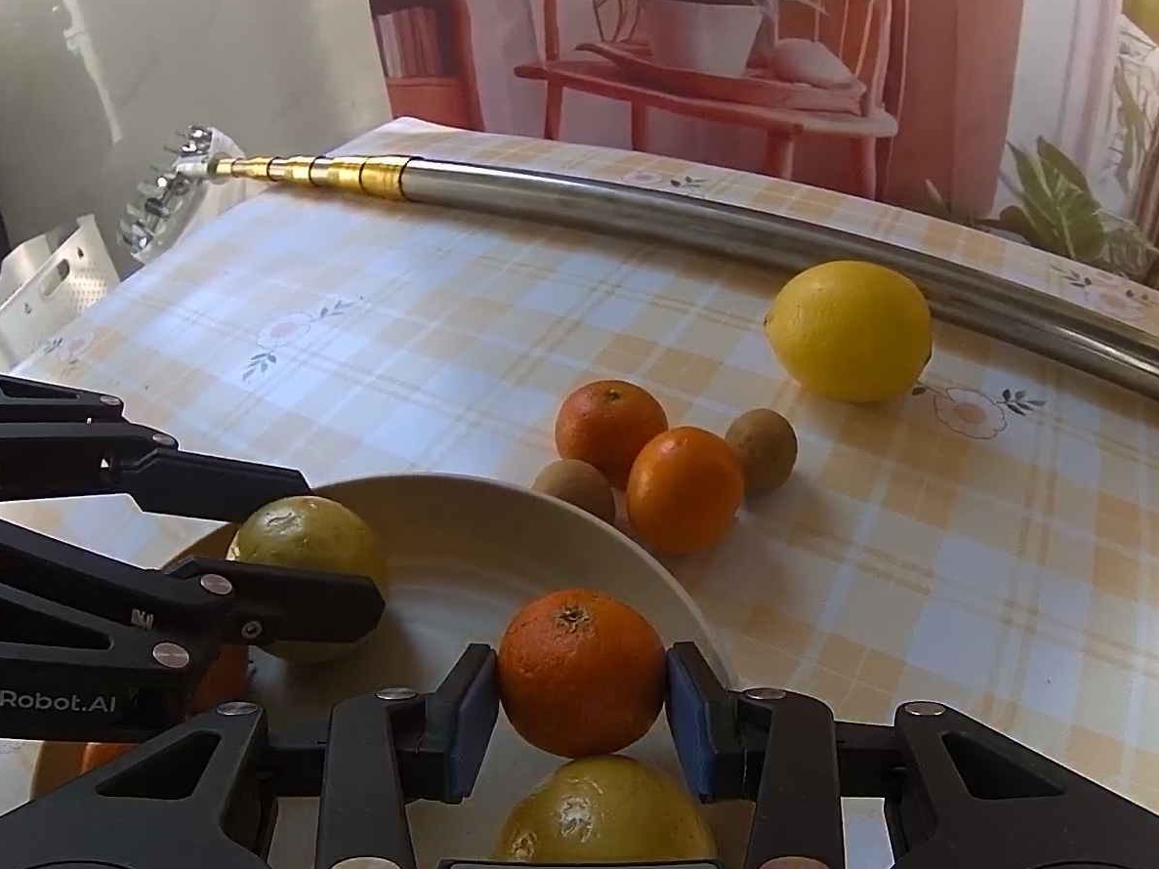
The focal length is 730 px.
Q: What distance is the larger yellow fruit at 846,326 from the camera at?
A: About 23.8 centimetres
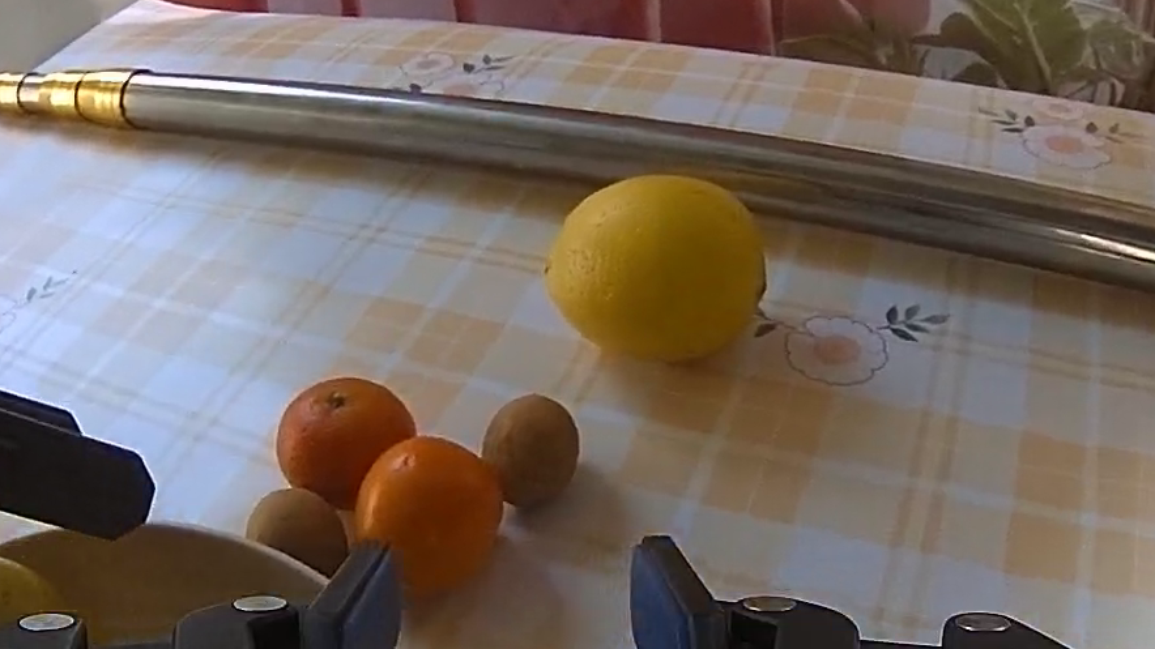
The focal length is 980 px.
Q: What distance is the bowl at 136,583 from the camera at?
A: About 22.7 centimetres
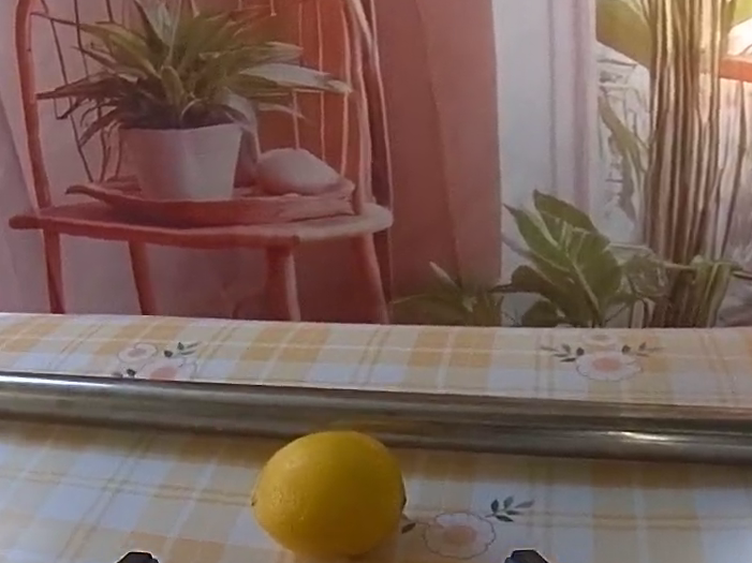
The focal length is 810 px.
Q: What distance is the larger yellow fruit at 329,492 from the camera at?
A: About 31.4 centimetres
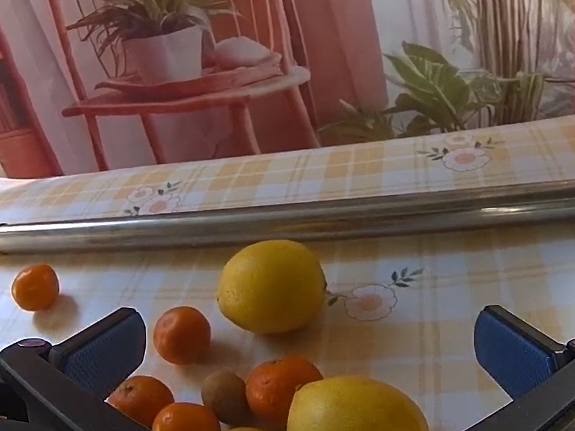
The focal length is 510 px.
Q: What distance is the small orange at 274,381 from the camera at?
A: About 22.6 centimetres
